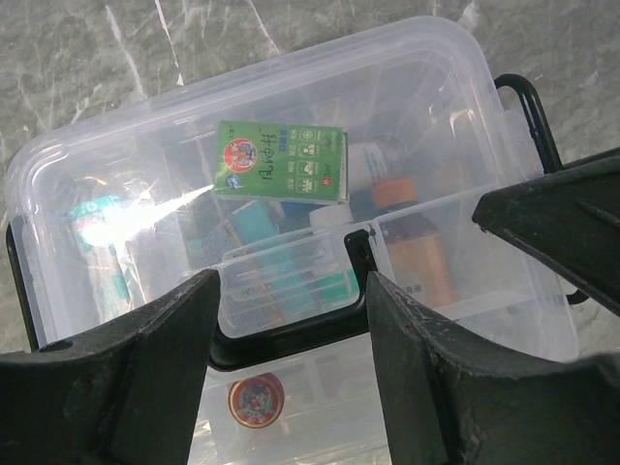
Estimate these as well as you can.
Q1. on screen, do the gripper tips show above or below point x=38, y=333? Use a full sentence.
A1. The gripper tips appear above point x=38, y=333 in the image.

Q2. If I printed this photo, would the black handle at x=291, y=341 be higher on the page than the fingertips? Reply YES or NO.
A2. NO.

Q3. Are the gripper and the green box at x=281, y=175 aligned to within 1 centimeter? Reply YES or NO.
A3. NO

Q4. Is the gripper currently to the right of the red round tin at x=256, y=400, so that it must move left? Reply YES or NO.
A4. YES

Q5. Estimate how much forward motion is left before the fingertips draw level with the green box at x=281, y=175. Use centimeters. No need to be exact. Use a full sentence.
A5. Measured along the approach axis, the fingertips are short of the green box at x=281, y=175 by 4 centimeters.

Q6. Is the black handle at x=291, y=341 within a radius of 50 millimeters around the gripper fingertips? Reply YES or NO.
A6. YES

